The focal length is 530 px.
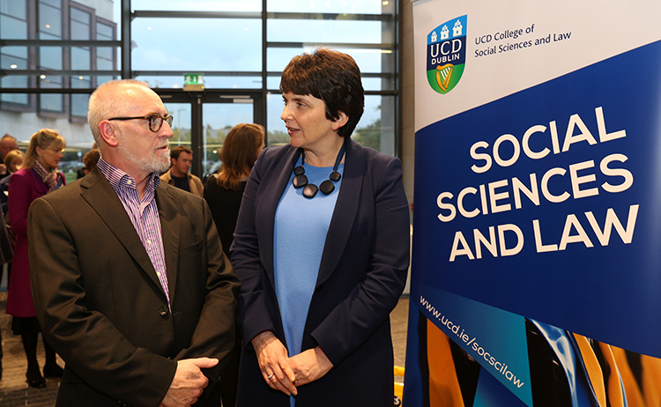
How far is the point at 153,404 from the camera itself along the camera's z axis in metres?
1.35

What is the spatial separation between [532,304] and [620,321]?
0.82 feet

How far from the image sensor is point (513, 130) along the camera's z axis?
1.72m

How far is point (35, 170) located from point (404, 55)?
17.3 feet

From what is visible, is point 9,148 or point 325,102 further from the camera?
point 9,148

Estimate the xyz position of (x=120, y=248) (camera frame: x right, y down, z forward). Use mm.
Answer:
(-563, 122, 1423)

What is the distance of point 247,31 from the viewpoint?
740 cm

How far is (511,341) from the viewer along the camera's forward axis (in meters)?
1.73

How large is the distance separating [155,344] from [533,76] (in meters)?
1.40

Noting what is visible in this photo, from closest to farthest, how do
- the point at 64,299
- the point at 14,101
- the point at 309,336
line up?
1. the point at 64,299
2. the point at 309,336
3. the point at 14,101

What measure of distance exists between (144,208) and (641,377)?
151 cm

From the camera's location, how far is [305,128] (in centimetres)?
165

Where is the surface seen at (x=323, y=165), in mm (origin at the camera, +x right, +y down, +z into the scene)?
(-22, -126, 1739)

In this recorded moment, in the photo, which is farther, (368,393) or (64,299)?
(368,393)

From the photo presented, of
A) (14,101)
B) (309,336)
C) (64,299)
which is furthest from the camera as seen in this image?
(14,101)

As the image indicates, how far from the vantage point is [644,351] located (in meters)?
1.51

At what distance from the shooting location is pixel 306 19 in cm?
746

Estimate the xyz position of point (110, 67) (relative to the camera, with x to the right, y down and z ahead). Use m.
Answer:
(-3.01, -1.87, 7.28)

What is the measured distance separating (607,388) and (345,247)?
89cm

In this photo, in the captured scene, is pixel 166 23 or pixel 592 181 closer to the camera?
pixel 592 181

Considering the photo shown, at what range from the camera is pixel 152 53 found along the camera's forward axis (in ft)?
23.9

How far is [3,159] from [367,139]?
14.8 ft

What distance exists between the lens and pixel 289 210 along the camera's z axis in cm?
165
